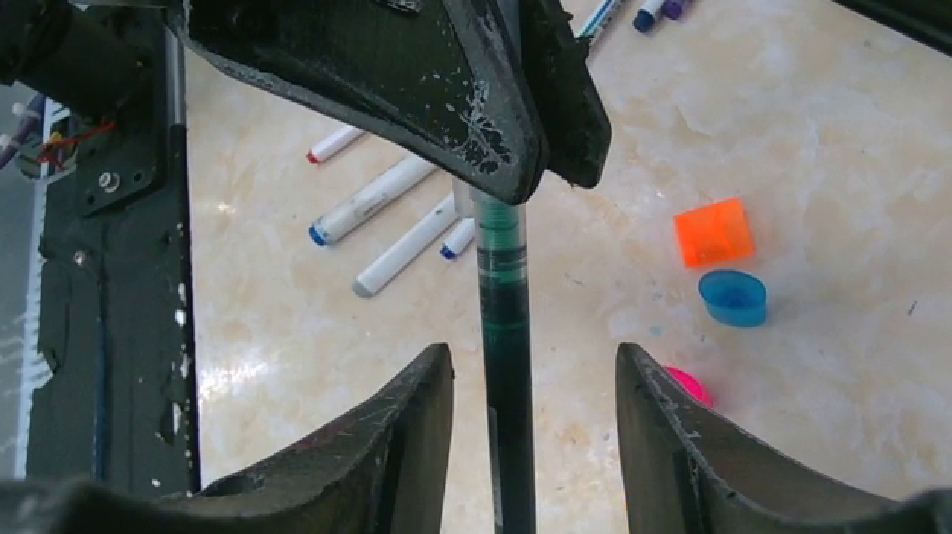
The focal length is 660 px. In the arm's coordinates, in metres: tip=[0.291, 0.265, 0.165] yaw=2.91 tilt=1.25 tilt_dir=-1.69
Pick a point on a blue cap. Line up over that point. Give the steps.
Blue cap: at (734, 294)
Spot straight below the gripper: (535, 359)
Offset right in the image: about 0.043 m
Offset up in the image: about 0.051 m
Image right, in the arm's axes = (cos(yaw), sin(yaw)) = (cos(2.91), sin(2.91)) = (-0.973, 0.230)
Image up, in the arm's axes = (-sin(yaw), cos(yaw)) = (-0.230, -0.973)
Move = offset right * image right + offset up * image up = 0.043 * (-0.973, 0.230) + 0.051 * (-0.230, -0.973) = (-0.054, -0.040) m
Goal = tip + move = (0.291, 0.265) + (-0.054, -0.040) = (0.237, 0.225) m
Length of the move = sqrt((-0.054)^2 + (-0.040)^2) = 0.067 m
Lined up to begin with (within 0.02 m)? 0.067 >= 0.02, so no
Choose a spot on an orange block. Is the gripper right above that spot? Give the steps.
Orange block: at (712, 227)
Spot straight below the gripper: (535, 359)
Offset right in the image: about 0.036 m
Offset up in the image: about 0.089 m
Image right, in the arm's axes = (cos(yaw), sin(yaw)) = (cos(2.91), sin(2.91)) = (-0.973, 0.230)
Image up, in the arm's axes = (-sin(yaw), cos(yaw)) = (-0.230, -0.973)
Move = offset right * image right + offset up * image up = 0.036 * (-0.973, 0.230) + 0.089 * (-0.230, -0.973) = (-0.055, -0.078) m
Goal = tip + move = (0.291, 0.265) + (-0.055, -0.078) = (0.236, 0.187) m
Length of the move = sqrt((-0.055)^2 + (-0.078)^2) = 0.095 m
Lined up (within 0.02 m)? 0.095 >= 0.02, so no
